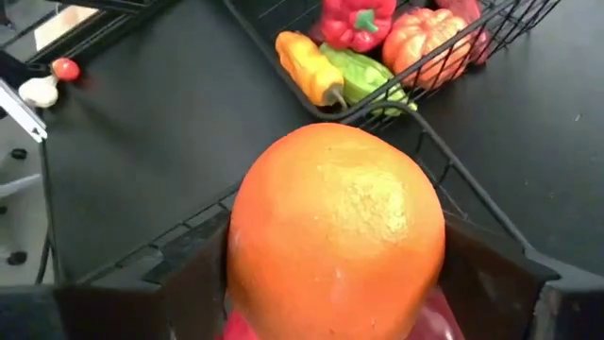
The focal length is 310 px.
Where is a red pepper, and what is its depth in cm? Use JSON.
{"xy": [355, 19], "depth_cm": 28.8}
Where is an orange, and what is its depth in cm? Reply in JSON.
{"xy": [336, 232], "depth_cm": 7.7}
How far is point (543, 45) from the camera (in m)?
0.32
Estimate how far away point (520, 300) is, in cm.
6.4
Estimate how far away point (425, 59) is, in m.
0.20
